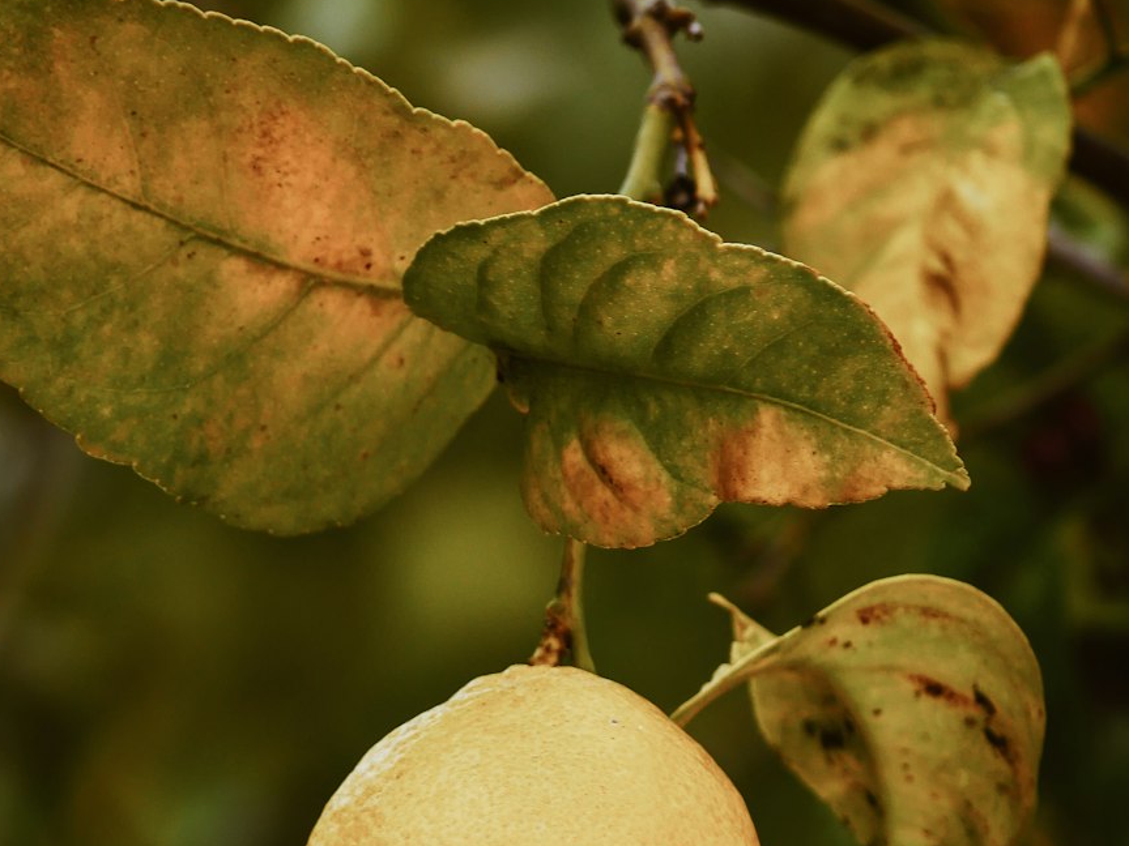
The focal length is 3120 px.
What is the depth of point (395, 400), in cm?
43.7
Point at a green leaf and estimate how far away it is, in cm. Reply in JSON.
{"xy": [674, 368], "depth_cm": 39.5}
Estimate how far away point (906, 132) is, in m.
0.51
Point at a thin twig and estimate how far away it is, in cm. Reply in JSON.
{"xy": [644, 20], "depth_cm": 43.3}
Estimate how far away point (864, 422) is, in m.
0.38
